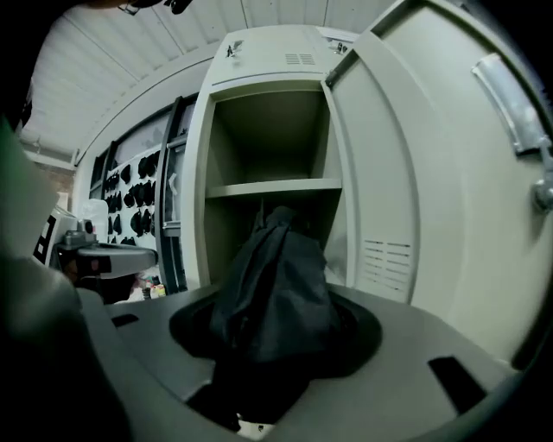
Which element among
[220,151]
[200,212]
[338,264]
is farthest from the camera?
[220,151]

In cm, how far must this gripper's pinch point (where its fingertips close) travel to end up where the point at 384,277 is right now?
14.6

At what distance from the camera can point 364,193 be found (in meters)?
0.164

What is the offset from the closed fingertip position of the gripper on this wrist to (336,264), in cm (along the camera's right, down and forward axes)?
(14.6, 5.3, 17.0)

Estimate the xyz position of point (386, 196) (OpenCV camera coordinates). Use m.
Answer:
(0.132, -0.027, 0.128)

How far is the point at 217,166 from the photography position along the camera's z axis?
11.67 inches

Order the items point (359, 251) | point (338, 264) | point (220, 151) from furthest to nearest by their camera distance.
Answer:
point (220, 151) → point (338, 264) → point (359, 251)

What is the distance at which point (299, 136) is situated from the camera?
0.431 meters

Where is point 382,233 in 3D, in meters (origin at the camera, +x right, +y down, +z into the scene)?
(0.132, 0.018, 0.136)

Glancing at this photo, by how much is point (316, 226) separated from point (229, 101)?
43.5cm

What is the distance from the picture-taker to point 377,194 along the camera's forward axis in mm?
142

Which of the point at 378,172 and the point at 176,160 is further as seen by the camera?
the point at 176,160

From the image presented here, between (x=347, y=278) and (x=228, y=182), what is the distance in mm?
377

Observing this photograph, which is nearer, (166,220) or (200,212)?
(200,212)

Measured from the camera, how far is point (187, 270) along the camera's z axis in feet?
0.623

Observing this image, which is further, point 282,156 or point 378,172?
point 282,156

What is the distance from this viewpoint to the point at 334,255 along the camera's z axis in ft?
0.945

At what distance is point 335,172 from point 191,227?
0.294 meters

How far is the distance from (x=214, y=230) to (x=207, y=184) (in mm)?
101

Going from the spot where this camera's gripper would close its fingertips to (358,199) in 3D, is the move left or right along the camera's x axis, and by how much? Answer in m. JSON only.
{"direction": "right", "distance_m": 0.130}

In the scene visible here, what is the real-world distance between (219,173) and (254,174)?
11.89 inches

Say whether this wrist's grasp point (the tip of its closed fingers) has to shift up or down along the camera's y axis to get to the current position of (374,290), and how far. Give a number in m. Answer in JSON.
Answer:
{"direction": "down", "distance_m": 0.045}

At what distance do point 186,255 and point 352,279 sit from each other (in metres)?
0.273

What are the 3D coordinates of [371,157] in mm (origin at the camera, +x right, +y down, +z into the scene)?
(127, -82, 142)

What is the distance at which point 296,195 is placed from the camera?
0.279m

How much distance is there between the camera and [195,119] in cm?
19.1

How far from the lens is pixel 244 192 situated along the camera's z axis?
0.234m
